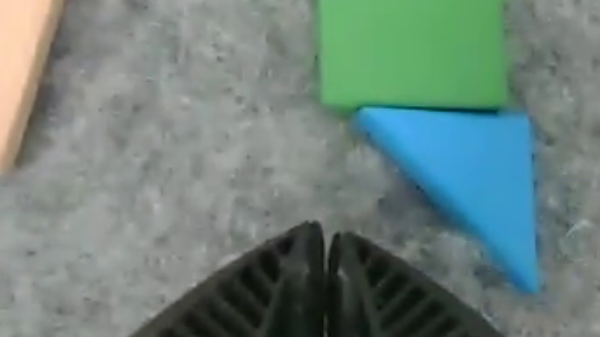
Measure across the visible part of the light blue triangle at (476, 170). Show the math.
Physical size ≈ 2.4 cm
Edges: (439, 208), (527, 120)
Size in pixels = √((527 - 439)² + (208 - 120)²) = 124 px
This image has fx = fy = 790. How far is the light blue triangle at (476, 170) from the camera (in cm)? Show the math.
Depth = focal length × physical size / size in pixels = 790 × 2.4 / 124 = 15.3 cm
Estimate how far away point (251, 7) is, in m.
0.154
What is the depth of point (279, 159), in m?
0.149
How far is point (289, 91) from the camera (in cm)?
15.2
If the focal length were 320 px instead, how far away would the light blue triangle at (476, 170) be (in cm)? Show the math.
Depth = focal length × physical size / size in pixels = 320 × 2.4 / 124 = 6.2 cm
